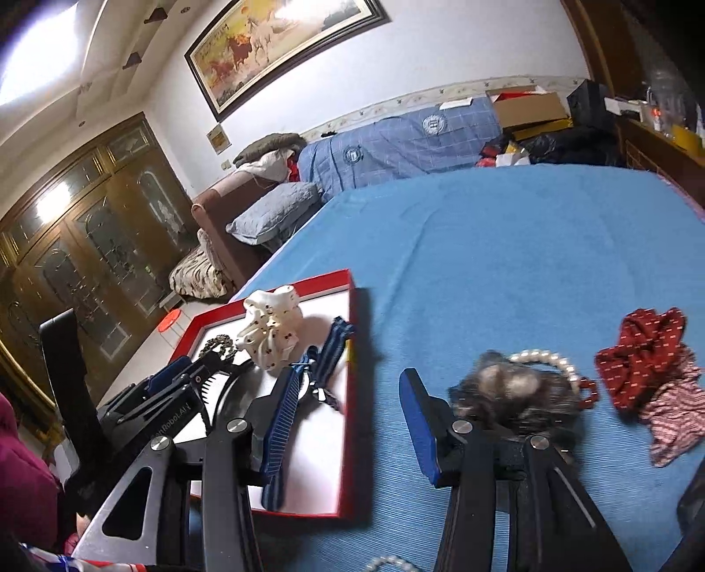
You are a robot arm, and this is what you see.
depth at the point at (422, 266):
0.3 m
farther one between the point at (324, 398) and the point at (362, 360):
the point at (362, 360)
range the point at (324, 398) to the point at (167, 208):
3.9 m
